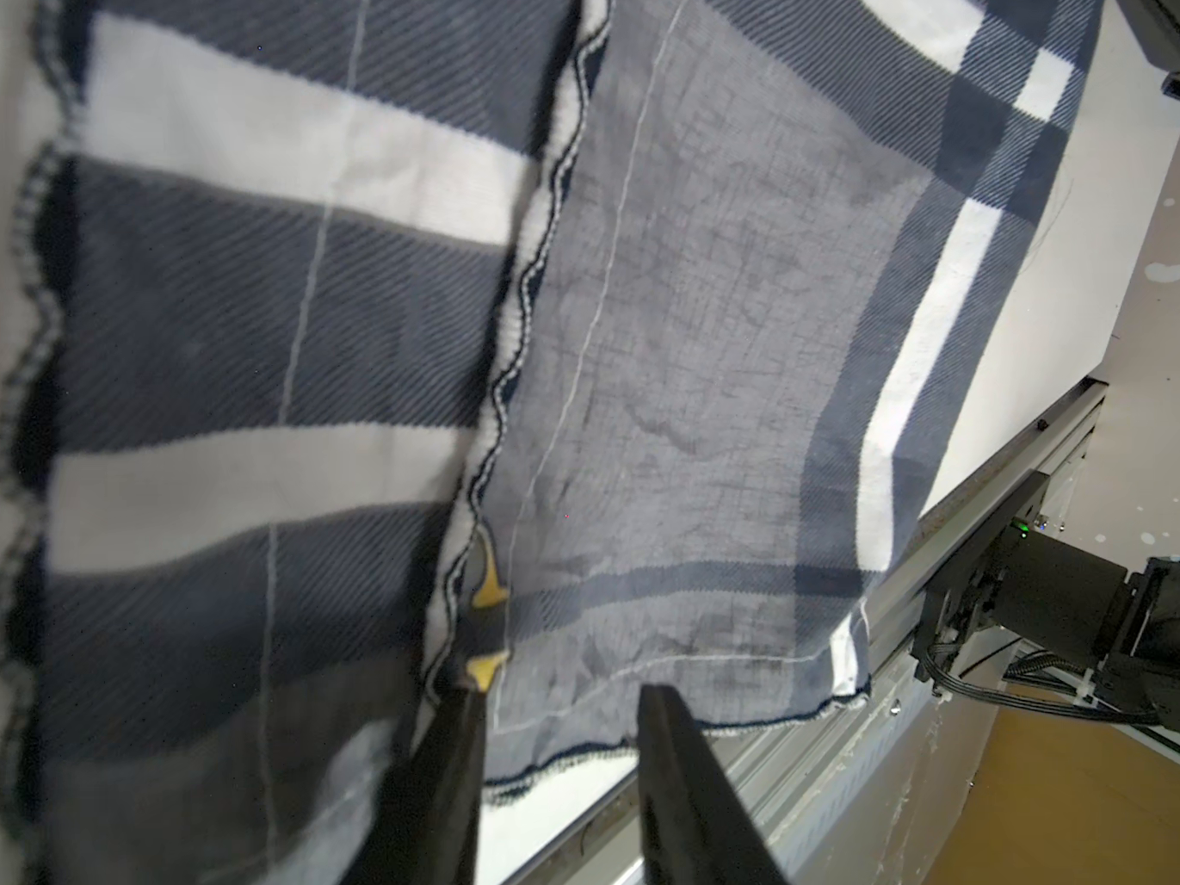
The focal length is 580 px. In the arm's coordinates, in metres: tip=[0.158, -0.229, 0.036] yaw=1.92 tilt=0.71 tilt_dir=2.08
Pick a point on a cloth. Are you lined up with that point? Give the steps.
Cloth: at (533, 200)
Where the gripper would land if lowered vertically: (495, 631)
Gap right in the picture ≈ 0.009 m
Gap up in the picture ≈ 0.073 m
Picture right, in the arm's axes = (cos(yaw), sin(yaw)) = (cos(1.92), sin(1.92)) = (-0.342, 0.940)
Picture up, in the arm's axes = (-sin(yaw), cos(yaw)) = (-0.940, -0.342)
Move = gap right * picture right + gap up * picture up = 0.009 * (-0.342, 0.940) + 0.073 * (-0.940, -0.342) = (-0.072, -0.017) m
Target = tip + move = (0.158, -0.229) + (-0.072, -0.017) = (0.086, -0.246) m
Length of the move = sqrt((-0.072)^2 + (-0.017)^2) = 0.074 m
Lined up (within 0.02 m)? 0.074 >= 0.02, so no
